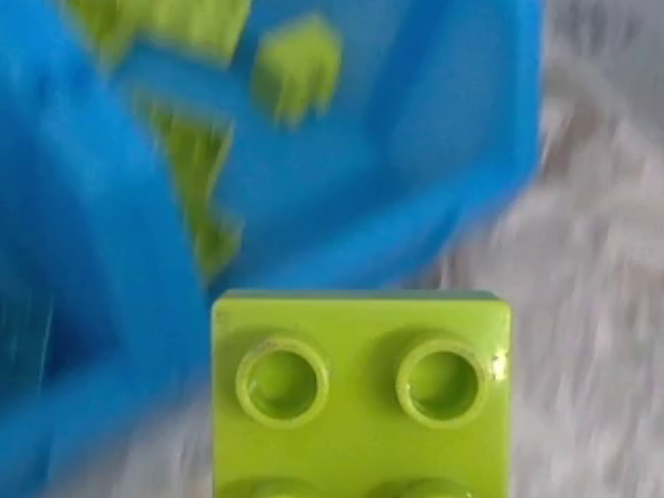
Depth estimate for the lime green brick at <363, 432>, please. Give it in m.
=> 0.085
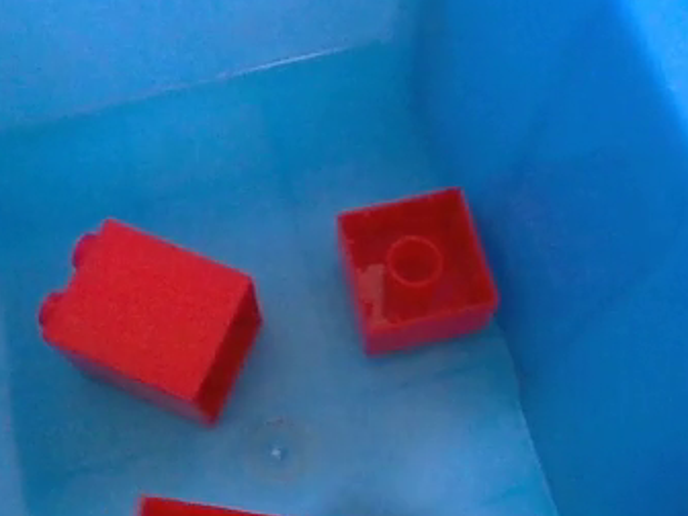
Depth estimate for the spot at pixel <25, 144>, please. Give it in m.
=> 0.223
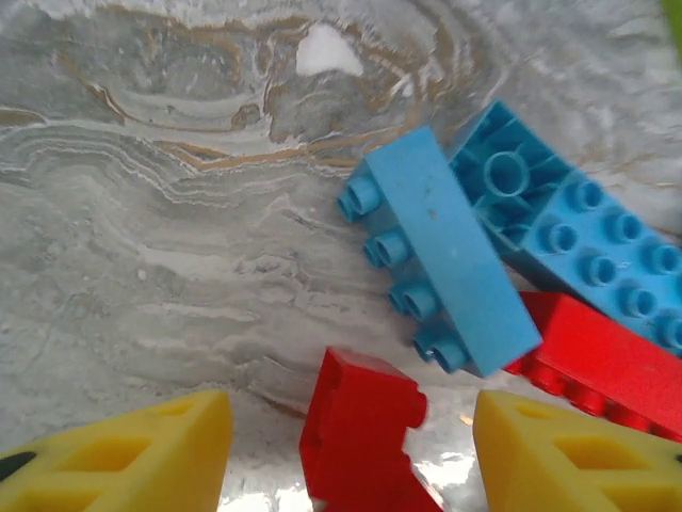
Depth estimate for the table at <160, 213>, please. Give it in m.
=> 0.122
